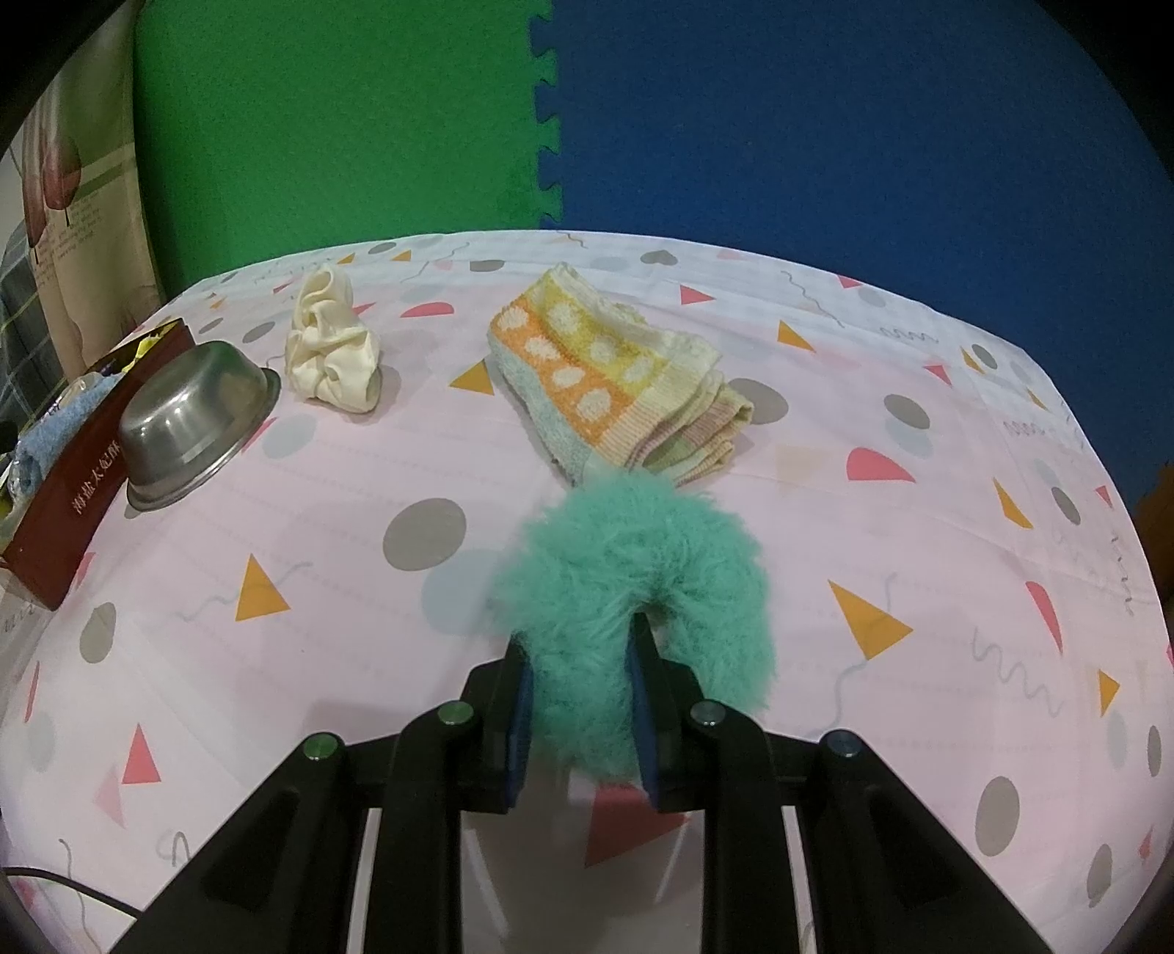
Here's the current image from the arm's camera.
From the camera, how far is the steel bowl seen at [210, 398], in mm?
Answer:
Around 175 mm
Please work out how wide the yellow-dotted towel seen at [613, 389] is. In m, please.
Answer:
Around 0.066 m
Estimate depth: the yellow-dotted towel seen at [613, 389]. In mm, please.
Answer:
Around 155 mm
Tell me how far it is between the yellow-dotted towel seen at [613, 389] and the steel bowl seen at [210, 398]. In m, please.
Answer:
Around 0.212 m
